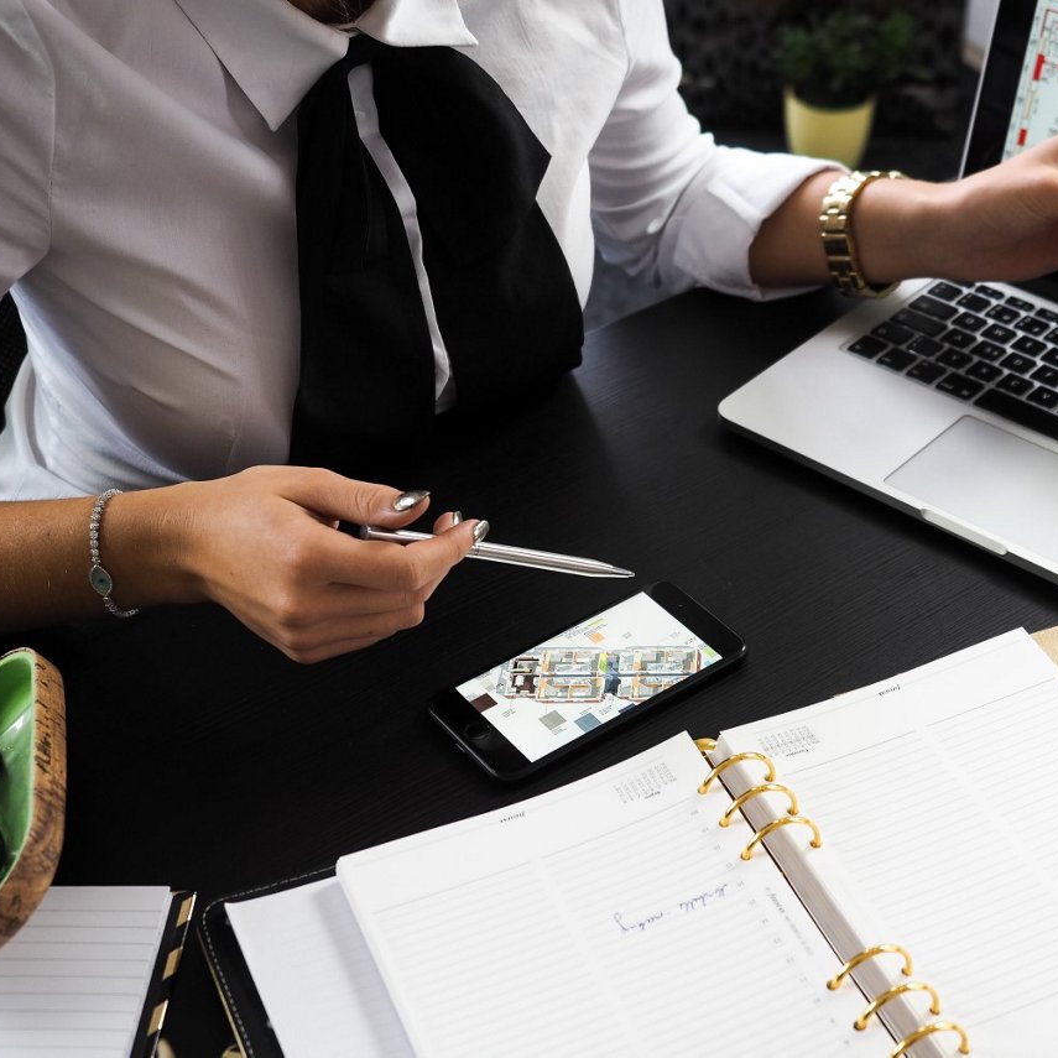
At what distance from the camera does the shirt cuff at (733, 217) appear? [inches]
Answer: 43.3 inches
How far away does the black smartphone at (585, 679) sit from the point where this was shot? [inches]
Answer: 34.5 inches
If I'm looking through this camera, how far away is the silver pen at (501, 552)? [inches]
Answer: 35.0 inches
What's the depth to point (606, 796)? [inches]
Answer: 31.8 inches
Can you tell how far point (258, 823) is from the camera? [inches]
Answer: 32.5 inches
Distance of point (107, 312) from the lens? [inches]
Answer: 36.5 inches
Tell me the distance between the camera and point (73, 4). [inches]
Answer: 34.2 inches
